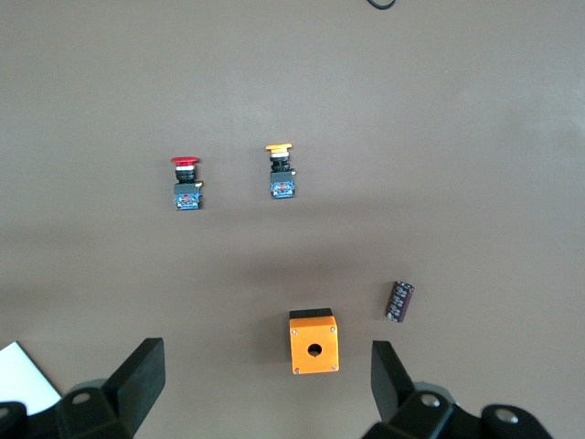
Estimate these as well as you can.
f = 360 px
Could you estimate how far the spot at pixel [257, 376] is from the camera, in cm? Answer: 61.3cm, roughly.
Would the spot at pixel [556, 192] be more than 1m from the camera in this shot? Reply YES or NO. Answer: NO.
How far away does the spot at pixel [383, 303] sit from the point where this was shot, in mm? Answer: 598mm or so.
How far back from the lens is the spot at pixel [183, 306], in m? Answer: 0.585m.
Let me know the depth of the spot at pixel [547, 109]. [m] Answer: Estimated at 0.548m.
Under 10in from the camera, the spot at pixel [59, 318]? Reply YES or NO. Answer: NO.
